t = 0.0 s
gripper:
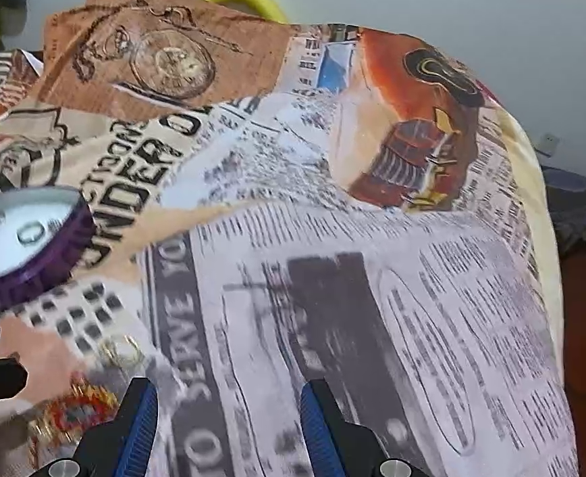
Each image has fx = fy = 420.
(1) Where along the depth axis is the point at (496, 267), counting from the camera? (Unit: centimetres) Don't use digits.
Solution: thirty-one centimetres
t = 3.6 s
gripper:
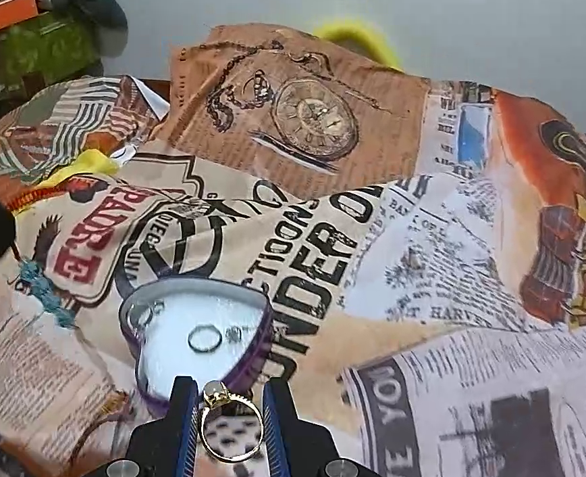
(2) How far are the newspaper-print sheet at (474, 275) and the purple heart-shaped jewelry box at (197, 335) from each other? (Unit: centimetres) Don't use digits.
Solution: twenty-four centimetres
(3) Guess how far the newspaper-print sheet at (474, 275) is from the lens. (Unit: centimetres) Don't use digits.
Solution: thirty-four centimetres
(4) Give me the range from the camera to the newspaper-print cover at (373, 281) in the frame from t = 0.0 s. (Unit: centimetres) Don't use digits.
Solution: twenty-seven centimetres
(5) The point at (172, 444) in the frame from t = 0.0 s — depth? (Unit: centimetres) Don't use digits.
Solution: fifteen centimetres
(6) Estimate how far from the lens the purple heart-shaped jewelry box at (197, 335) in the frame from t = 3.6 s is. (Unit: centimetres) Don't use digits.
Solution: twenty-five centimetres
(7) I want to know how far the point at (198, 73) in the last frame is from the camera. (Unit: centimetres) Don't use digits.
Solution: fifty-six centimetres
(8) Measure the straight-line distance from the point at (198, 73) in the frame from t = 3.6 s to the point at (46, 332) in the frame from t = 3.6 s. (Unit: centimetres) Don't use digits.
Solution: forty-four centimetres
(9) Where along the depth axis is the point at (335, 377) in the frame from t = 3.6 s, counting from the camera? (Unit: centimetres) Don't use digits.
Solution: twenty-four centimetres
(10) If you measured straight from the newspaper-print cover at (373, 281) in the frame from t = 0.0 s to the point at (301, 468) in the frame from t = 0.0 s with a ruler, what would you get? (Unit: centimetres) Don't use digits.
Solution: fourteen centimetres
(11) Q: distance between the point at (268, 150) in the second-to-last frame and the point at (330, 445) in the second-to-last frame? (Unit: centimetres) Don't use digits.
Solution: thirty-four centimetres
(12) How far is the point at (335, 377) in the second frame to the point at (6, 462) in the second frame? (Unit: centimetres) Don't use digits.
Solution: twenty-one centimetres
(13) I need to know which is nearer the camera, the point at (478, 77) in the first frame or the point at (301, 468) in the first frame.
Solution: the point at (301, 468) in the first frame
